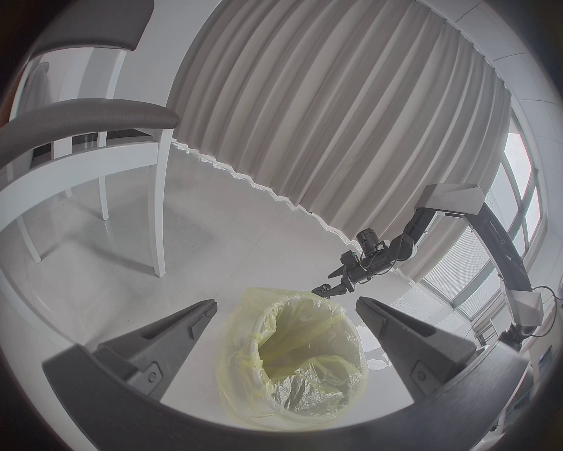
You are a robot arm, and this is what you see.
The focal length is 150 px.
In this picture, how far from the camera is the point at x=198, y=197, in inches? Approximately 31.9in
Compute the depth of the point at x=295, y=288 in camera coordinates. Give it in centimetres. Approximately 61.8cm
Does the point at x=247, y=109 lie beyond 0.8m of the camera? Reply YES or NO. YES
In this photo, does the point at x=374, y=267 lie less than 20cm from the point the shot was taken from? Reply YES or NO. NO
